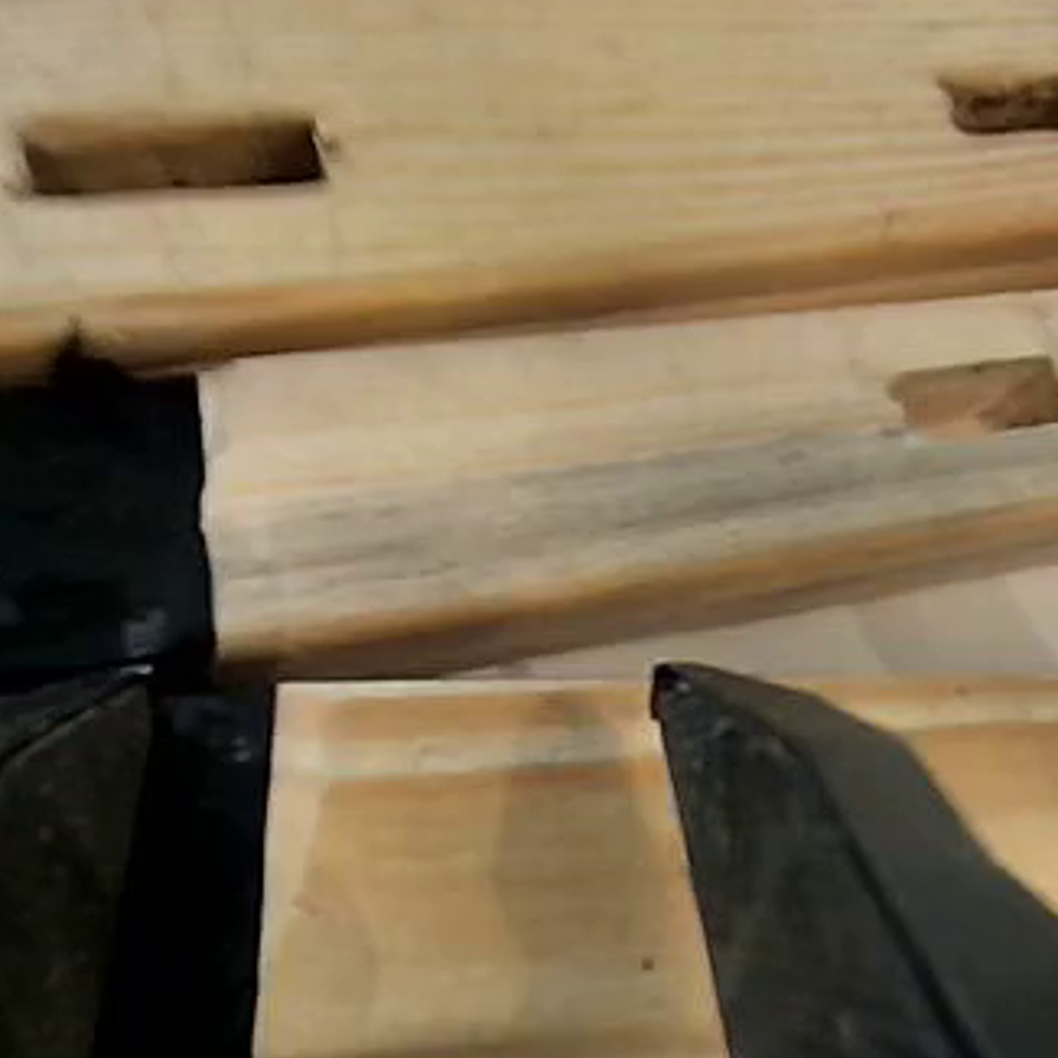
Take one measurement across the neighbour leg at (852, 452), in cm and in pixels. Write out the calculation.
True size ≈ 3.7 cm
Endpoints: (839, 313), (864, 576)
Apparent size = √((864 − 839)² + (576 − 313)²) = 264 px
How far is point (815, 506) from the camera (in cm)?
12.2
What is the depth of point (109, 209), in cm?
11.5
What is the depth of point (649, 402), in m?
0.125
